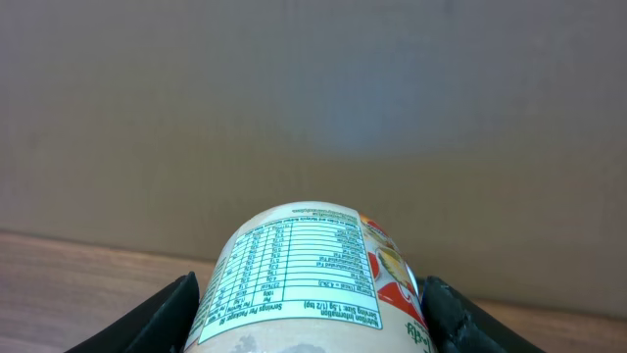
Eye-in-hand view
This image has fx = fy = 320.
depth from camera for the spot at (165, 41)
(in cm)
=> Around 18.9cm.
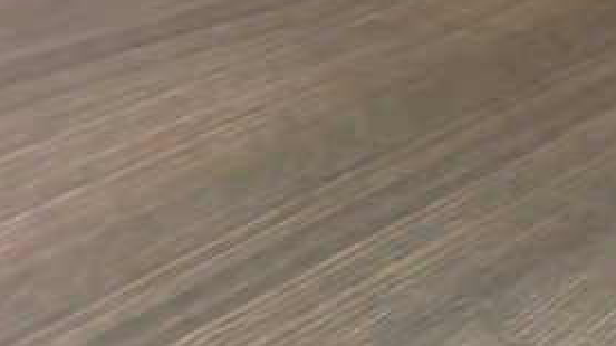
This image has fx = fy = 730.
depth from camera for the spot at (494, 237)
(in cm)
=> Around 23.7cm.
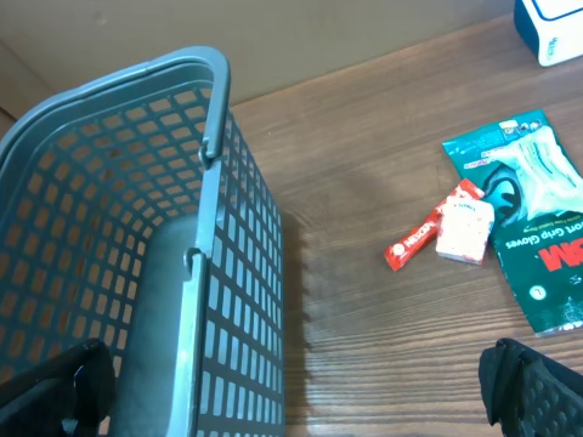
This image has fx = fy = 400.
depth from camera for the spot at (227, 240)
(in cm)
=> Around 34.4cm.
